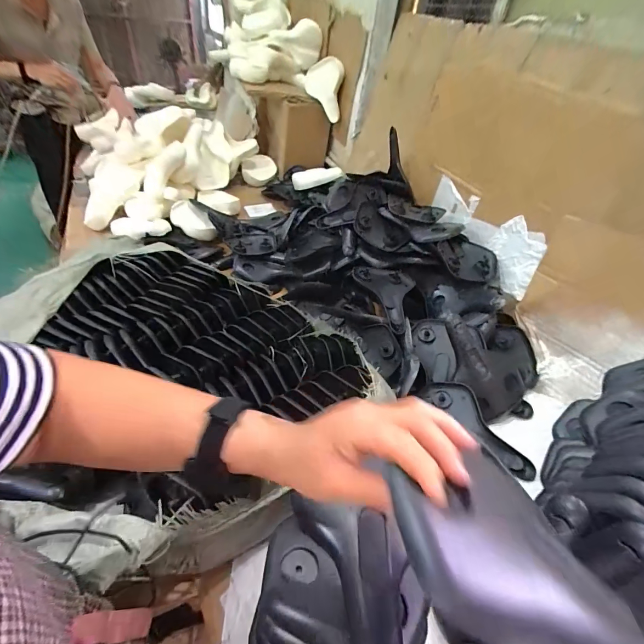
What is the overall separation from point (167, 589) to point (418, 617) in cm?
42.7

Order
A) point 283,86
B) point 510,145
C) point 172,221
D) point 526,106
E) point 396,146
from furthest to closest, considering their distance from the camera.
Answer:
point 283,86 → point 172,221 → point 396,146 → point 510,145 → point 526,106

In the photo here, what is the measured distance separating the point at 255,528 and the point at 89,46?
2.56m

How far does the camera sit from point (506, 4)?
1.01 m

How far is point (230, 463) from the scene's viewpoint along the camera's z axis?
10.99 inches

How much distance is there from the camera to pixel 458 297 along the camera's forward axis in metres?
0.96

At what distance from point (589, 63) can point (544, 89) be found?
0.287 feet

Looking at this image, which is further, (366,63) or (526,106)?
(366,63)

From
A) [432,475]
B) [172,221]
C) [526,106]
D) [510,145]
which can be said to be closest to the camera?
[432,475]

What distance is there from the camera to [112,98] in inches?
68.54

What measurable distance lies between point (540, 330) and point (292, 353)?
1.988ft

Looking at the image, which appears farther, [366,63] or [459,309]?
[366,63]

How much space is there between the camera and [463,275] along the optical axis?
938 millimetres

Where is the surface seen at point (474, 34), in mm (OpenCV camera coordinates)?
(459, -864, 1066)

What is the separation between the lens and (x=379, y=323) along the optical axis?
0.92 metres

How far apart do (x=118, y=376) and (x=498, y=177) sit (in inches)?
49.09

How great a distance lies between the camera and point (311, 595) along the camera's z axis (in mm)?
337

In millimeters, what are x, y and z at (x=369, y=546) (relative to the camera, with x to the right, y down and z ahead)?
(49, 233, 368)

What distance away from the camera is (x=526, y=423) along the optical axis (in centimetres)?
80.1

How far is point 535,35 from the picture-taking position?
35.30 inches

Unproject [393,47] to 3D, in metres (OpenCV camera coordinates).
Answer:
(0.303, -1.161, 1.505)

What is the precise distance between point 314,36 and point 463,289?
5.124 feet

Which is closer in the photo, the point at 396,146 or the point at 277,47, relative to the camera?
the point at 396,146
